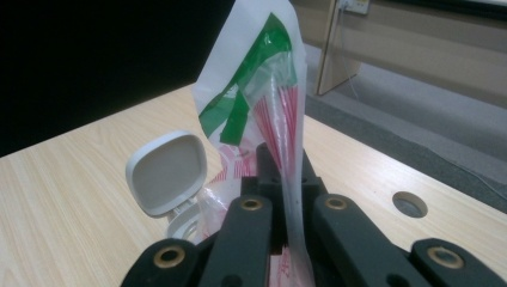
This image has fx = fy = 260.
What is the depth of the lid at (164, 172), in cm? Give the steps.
Real span: about 7.4 cm
Endpoints: (133, 194), (202, 147)
Span in the image = sqrt((202 - 133)^2 + (194 - 147)^2) = 83 px
Depth = focal length * real span / span in the image = 260 * 7.4 / 83 = 23.2 cm
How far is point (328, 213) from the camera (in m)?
0.066
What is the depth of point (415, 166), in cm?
128.5
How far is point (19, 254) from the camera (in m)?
0.324
